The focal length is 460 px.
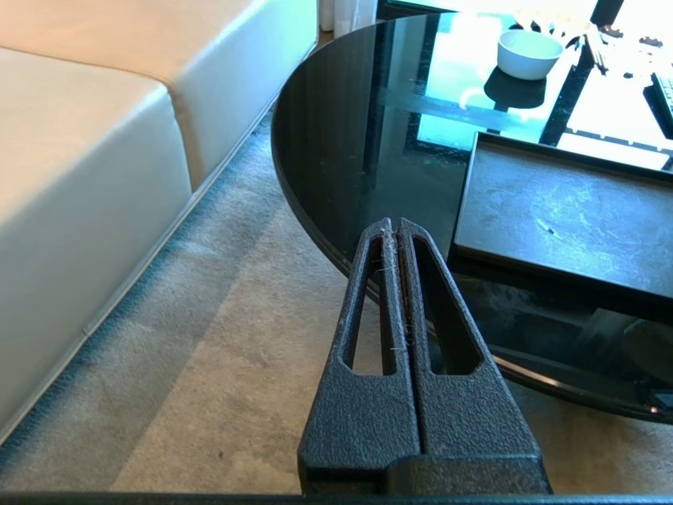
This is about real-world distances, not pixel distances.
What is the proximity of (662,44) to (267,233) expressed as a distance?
38.86 inches

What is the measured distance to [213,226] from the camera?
117.0 centimetres

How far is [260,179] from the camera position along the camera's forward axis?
131.0cm

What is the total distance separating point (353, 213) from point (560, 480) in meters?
0.61

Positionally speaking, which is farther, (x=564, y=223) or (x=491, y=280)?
(x=564, y=223)

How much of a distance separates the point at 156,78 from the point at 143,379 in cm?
55.3

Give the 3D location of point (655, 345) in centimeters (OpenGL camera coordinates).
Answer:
(31.7, -9.2, -43.6)

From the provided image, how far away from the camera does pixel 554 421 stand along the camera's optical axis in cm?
83.1

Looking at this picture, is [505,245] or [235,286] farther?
[235,286]

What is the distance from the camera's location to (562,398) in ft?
1.32

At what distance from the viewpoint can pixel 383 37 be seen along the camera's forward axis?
90.0 cm

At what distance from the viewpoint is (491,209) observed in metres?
0.56

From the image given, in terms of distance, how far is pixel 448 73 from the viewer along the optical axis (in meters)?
0.82

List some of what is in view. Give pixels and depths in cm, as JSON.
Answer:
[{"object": "carpet", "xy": [221, 365], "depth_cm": 89.4}]

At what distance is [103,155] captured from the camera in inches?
27.25

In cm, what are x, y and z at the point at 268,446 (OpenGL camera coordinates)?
(-11.8, -33.4, -78.3)

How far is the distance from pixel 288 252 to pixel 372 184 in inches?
22.02

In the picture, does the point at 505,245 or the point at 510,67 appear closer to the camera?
the point at 505,245
